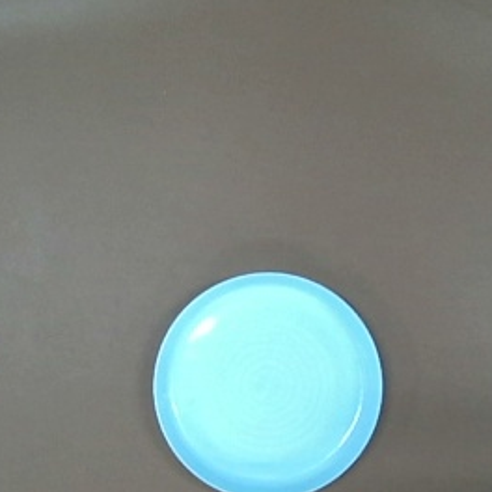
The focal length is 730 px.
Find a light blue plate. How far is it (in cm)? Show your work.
Pixel: (269, 379)
Edges: (153, 386), (381, 386)
Size in pixels = 381 − 153 = 228 px
Real size ≈ 18.6 cm
Distance = focal length × real size ÷ size in pixels = 730 × 18.6 ÷ 228 = 59.6 cm
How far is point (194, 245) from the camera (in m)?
0.604
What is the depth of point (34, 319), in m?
0.600
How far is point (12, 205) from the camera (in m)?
0.599
